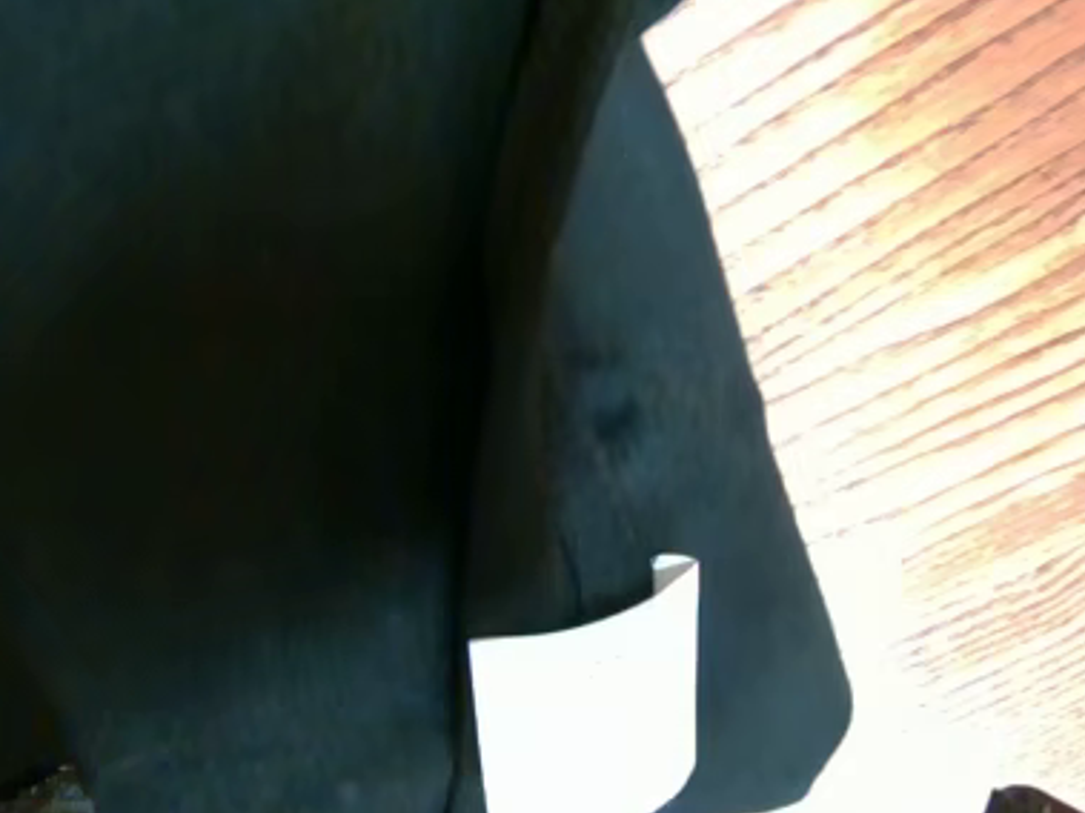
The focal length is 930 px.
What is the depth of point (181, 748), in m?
0.182
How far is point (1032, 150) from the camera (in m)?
0.184
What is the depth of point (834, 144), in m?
0.176
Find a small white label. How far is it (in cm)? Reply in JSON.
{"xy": [582, 691], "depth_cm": 19.0}
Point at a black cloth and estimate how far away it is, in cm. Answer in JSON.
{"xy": [187, 387], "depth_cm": 16.3}
